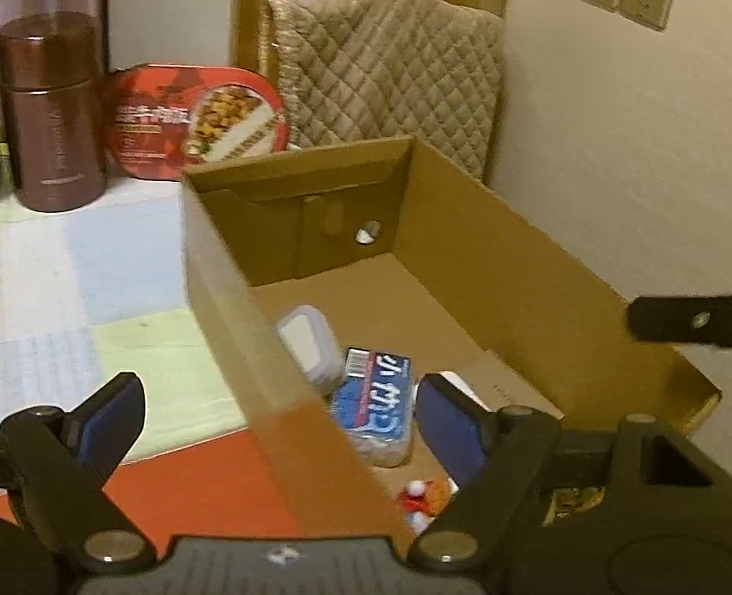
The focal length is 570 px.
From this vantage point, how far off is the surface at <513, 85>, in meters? 0.944
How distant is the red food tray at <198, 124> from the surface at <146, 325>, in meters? 0.255
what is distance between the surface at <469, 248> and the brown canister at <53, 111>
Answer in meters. 0.409
